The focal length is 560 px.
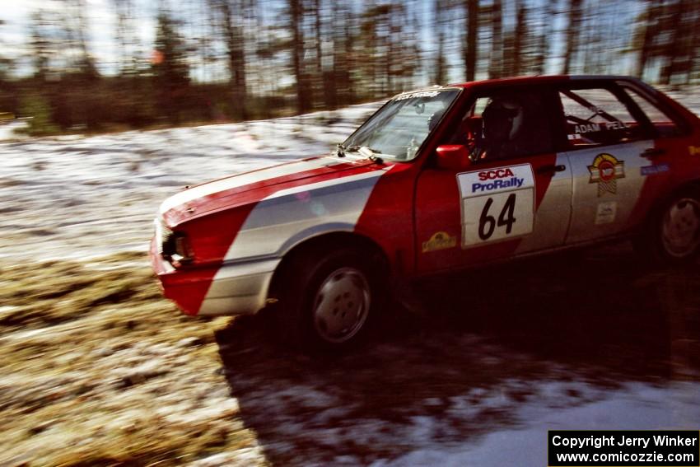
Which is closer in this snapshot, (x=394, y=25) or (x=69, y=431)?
(x=69, y=431)

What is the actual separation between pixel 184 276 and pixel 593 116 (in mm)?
3239

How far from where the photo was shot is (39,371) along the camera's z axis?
3432mm

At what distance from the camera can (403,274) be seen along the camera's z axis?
3672mm

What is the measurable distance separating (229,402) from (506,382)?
1515 millimetres

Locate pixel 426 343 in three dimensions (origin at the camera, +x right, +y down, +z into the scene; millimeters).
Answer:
(497, 715, 3670)

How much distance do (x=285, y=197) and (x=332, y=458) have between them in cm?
152

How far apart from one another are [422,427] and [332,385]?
0.65 metres

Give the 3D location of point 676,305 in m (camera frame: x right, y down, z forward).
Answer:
(2.36, 0.52, 4.06)

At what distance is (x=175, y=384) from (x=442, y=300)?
2116mm

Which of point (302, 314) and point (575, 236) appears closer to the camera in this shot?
point (302, 314)

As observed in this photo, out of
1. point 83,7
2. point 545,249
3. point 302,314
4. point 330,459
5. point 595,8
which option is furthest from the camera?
point 595,8

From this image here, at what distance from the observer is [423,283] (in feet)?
15.8

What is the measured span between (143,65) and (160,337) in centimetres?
1215

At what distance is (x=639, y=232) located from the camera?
4.53m

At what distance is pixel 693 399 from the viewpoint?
9.34 ft

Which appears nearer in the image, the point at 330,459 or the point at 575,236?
the point at 330,459

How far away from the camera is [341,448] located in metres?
2.57

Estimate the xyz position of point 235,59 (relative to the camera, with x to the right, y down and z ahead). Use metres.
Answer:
(-3.11, -4.71, 15.24)

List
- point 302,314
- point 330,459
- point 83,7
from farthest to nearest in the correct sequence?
point 83,7 → point 302,314 → point 330,459

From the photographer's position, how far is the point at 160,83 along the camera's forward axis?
1533 cm

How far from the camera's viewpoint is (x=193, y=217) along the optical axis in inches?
129

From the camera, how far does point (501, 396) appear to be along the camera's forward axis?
296 cm
